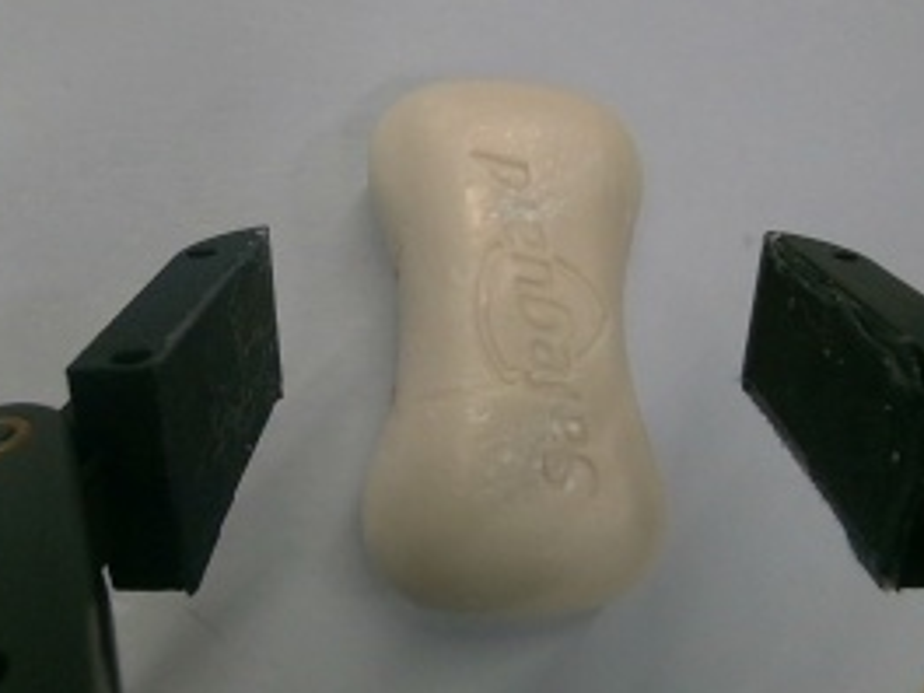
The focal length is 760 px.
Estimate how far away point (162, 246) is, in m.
0.14
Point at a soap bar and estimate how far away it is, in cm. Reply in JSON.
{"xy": [519, 355], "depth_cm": 12.0}
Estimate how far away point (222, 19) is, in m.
0.16
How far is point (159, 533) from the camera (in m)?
0.08
